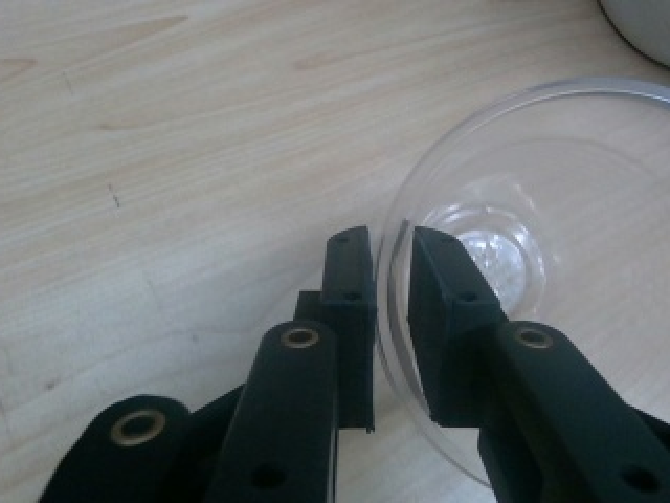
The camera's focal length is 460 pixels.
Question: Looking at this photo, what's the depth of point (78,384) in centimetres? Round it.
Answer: around 15 centimetres

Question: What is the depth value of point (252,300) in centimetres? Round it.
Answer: around 17 centimetres

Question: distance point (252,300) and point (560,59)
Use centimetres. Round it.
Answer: around 20 centimetres

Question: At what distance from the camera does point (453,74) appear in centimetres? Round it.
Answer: around 22 centimetres

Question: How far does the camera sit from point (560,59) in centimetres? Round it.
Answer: around 23 centimetres

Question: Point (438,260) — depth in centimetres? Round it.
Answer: around 9 centimetres

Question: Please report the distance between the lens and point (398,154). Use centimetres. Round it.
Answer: around 20 centimetres

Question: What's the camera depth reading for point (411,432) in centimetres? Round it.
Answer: around 15 centimetres

